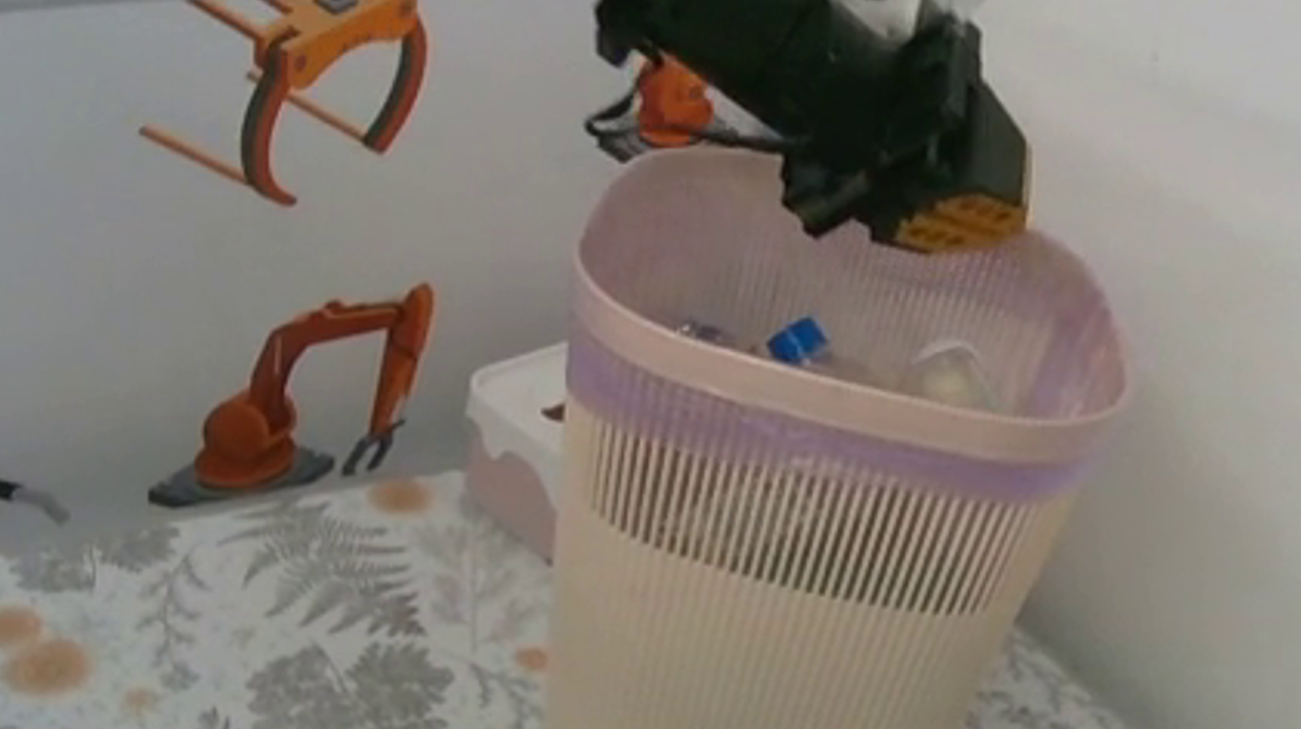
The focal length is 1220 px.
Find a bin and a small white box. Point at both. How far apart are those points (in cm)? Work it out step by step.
Bin: pixel (798, 554), depth ~ 51.0 cm
Small white box: pixel (517, 403), depth ~ 80.3 cm
Difference in the image plane ~ 19.2 cm
Depth difference = 80.3 - 51.0 = 29.3 cm
Total distance = sqrt(difference in the image plane**2 + depth difference**2) = sqrt(19.2**2 + 29.3**2) = 35.0 cm
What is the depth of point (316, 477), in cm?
89.2
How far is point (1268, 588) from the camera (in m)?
0.751
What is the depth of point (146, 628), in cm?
67.0
